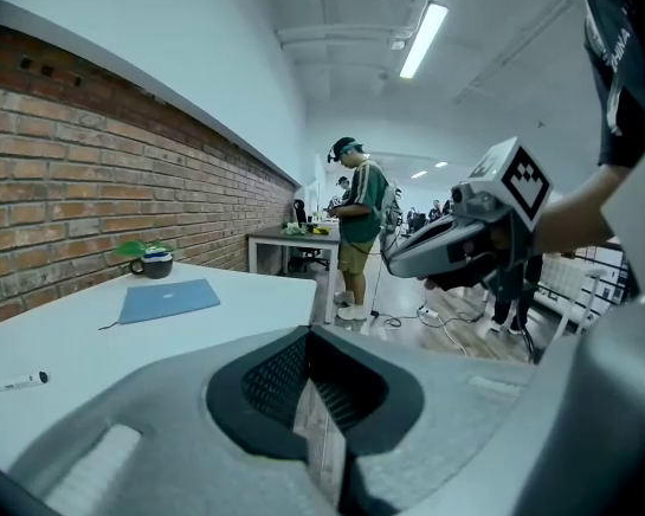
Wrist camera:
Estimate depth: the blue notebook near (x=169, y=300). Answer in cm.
33 cm
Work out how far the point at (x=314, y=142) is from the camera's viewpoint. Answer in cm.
280 cm
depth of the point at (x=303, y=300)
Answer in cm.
43 cm
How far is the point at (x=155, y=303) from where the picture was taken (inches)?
12 in
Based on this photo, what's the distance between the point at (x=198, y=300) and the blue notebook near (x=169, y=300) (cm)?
7 cm
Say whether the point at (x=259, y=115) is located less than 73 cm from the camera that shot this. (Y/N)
N
